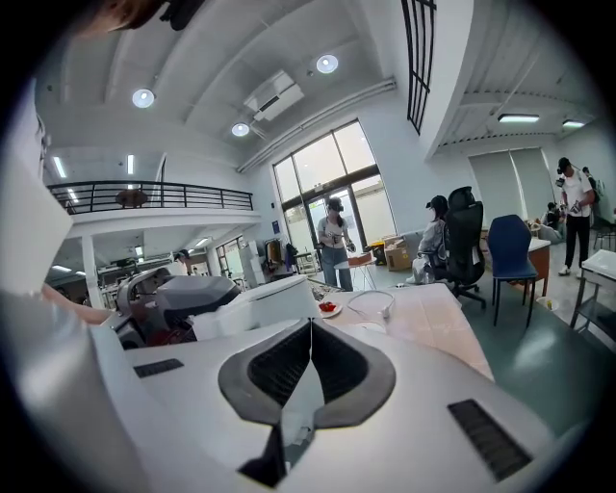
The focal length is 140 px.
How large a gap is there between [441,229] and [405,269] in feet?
6.556

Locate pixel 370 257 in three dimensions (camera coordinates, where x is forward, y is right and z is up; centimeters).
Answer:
(159.4, 69.1, -12.8)

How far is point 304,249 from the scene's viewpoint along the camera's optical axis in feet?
16.566

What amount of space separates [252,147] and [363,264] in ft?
20.196

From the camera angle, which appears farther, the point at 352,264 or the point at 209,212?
the point at 209,212

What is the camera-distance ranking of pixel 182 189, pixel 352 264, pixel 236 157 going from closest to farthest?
pixel 352 264 < pixel 182 189 < pixel 236 157

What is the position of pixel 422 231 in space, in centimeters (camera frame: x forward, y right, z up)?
(286.6, 259.3, 34.5)

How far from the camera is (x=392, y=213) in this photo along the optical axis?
347.5 cm

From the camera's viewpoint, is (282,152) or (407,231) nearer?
(407,231)

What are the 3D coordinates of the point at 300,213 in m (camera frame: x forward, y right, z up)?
(4.981, -0.315, 1.158)

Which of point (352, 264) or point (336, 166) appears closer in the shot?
point (352, 264)

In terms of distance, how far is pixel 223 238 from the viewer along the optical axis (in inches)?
258.68

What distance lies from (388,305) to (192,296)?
2.141 ft

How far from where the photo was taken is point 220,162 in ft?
14.737

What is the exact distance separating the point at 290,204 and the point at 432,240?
15.090 ft

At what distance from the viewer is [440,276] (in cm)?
115.0

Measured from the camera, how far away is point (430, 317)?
0.373 meters

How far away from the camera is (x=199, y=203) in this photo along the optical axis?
3862 millimetres

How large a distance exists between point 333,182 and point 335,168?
48.8cm

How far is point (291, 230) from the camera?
5.247 meters

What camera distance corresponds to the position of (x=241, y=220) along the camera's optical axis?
484.5 cm

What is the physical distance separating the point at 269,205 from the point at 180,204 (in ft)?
9.802

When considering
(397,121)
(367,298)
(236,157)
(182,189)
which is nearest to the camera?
(367,298)
